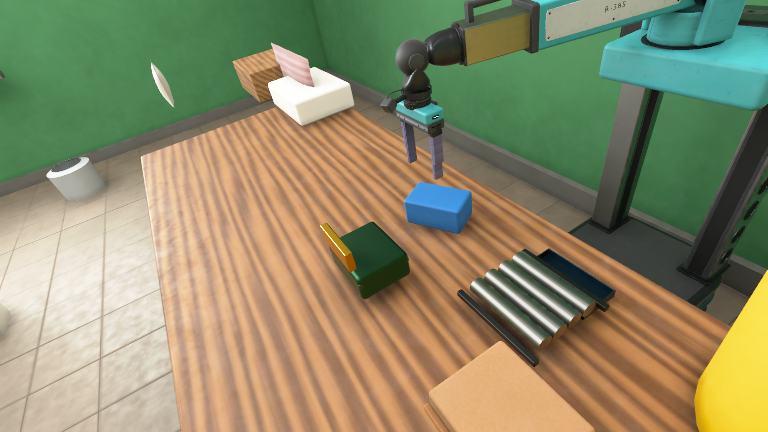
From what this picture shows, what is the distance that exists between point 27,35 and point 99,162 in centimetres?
112.7

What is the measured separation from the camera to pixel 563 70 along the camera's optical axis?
1.874 meters

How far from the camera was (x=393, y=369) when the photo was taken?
2.441 ft

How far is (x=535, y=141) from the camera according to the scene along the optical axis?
2235mm

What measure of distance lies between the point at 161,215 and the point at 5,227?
272.2 cm

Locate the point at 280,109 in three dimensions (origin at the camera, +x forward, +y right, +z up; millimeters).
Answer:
(1958, -532, 547)

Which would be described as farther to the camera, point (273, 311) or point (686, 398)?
point (273, 311)

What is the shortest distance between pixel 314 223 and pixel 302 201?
0.457 ft

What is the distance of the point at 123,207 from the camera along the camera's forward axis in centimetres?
291.2

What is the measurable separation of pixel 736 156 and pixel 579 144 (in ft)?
3.138

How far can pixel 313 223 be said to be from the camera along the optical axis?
115.5cm

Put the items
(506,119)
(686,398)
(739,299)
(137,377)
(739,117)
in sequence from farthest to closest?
(506,119)
(137,377)
(739,299)
(739,117)
(686,398)

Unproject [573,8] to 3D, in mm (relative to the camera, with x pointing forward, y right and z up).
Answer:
(765, 380, 416)

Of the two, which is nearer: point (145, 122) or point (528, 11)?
point (528, 11)

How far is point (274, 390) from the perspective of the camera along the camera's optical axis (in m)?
0.751

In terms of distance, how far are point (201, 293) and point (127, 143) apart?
3546 millimetres

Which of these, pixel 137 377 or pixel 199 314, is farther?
pixel 137 377

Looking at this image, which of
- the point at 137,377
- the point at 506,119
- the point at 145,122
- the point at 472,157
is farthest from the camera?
the point at 145,122

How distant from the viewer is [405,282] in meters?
0.912

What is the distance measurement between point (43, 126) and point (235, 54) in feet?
5.951

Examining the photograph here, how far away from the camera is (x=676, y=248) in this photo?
4.652 feet

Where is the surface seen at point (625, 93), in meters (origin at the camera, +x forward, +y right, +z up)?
(1.236, 0.784, 0.397)

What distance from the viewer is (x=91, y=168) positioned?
3133mm
